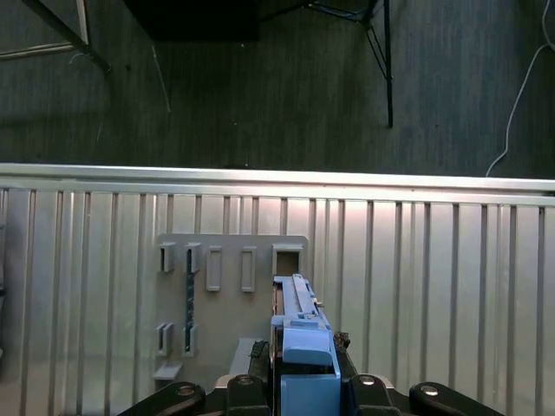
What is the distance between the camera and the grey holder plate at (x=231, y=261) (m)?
~0.464 metres
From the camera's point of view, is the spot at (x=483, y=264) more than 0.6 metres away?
No
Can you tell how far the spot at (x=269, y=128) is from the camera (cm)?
~130.6 centimetres
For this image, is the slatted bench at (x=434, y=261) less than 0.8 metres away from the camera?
Yes
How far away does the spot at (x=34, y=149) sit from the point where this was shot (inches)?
~52.2 inches
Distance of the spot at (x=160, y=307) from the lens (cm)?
~46.9 centimetres
